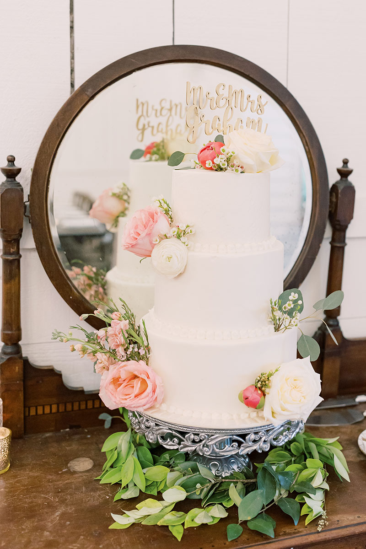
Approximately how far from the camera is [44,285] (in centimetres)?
130

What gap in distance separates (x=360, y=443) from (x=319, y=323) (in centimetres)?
40

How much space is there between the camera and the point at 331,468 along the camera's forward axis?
1.18m

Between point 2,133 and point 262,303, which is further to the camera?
point 2,133

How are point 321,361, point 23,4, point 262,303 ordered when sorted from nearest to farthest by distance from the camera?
1. point 262,303
2. point 23,4
3. point 321,361

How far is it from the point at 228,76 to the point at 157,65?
0.59 ft

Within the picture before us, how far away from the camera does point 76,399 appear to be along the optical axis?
4.39 ft

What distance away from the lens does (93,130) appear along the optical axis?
1229mm

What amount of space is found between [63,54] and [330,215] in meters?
0.81

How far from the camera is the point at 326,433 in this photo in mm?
1341

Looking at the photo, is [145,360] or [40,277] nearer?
[145,360]

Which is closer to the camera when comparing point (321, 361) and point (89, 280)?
point (89, 280)

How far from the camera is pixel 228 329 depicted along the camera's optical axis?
0.98m

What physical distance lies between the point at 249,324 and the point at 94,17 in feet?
2.65

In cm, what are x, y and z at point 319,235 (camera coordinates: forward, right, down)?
(143, 37, -11)

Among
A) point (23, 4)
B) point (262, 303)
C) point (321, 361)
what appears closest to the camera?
point (262, 303)

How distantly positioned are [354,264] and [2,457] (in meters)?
1.08

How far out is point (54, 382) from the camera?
1306mm

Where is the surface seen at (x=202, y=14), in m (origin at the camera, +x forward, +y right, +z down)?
(1.31, 0.05, -0.64)

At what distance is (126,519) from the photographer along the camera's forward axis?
38.2 inches

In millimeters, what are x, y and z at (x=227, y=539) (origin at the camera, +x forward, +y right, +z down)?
(938, 78, 469)

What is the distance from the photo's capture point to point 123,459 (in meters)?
1.11

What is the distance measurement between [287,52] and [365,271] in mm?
666
